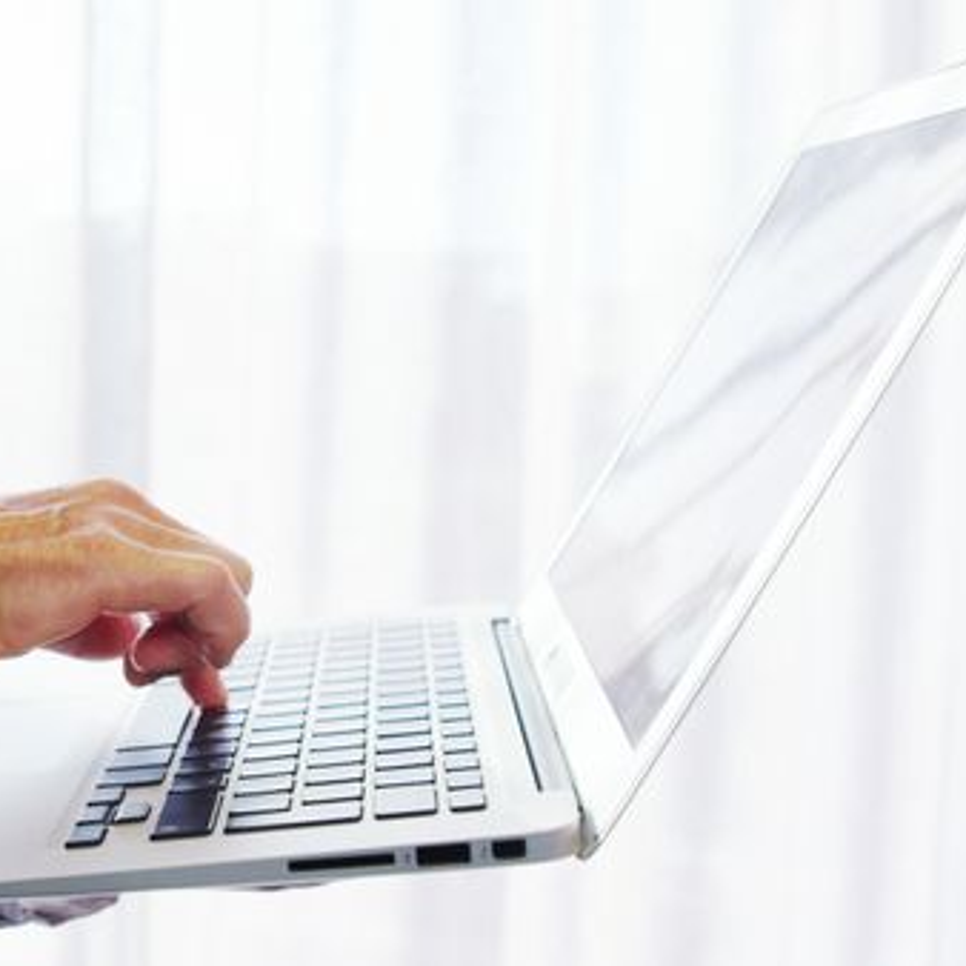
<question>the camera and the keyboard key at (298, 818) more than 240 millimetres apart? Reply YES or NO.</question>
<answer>YES</answer>
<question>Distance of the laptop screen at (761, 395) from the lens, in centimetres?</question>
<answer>68.2</answer>
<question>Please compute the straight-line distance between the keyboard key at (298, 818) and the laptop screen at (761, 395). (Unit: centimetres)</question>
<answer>20.4</answer>
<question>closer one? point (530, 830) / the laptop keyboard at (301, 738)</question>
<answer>point (530, 830)</answer>
